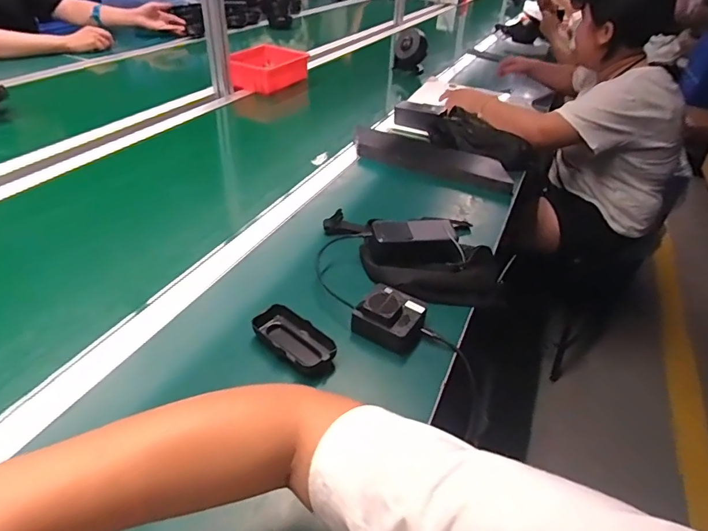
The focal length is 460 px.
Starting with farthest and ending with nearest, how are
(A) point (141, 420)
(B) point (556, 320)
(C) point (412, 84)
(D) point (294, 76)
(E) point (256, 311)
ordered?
1. (C) point (412, 84)
2. (B) point (556, 320)
3. (D) point (294, 76)
4. (E) point (256, 311)
5. (A) point (141, 420)

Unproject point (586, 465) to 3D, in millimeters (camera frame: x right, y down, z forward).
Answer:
(828, 712, 1592)

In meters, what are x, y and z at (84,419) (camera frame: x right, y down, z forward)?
(-0.283, 0.162, 0.497)

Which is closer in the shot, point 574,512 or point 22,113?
point 574,512

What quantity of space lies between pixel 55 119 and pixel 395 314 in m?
1.365

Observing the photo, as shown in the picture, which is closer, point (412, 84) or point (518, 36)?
point (412, 84)

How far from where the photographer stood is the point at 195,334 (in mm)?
597

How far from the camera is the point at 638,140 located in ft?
3.585

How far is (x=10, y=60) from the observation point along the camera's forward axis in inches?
54.25

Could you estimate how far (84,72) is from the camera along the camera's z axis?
1.429m

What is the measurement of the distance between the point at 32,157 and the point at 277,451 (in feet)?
2.992

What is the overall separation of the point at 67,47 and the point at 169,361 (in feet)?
4.414

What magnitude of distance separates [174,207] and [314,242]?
422 mm

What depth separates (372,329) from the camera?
1.889 ft

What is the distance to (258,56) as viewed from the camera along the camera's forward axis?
4.803ft

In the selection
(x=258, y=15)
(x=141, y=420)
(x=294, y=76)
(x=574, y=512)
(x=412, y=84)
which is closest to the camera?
(x=574, y=512)

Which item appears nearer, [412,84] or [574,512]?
[574,512]

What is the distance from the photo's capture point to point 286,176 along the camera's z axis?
1.363 metres

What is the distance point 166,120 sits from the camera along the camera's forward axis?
3.750 ft

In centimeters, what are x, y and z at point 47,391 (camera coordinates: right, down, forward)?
(-33.4, 13.8, 51.7)

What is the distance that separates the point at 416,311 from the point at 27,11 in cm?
205.8

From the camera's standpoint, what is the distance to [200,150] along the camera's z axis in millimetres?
1188

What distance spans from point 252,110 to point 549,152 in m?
0.826
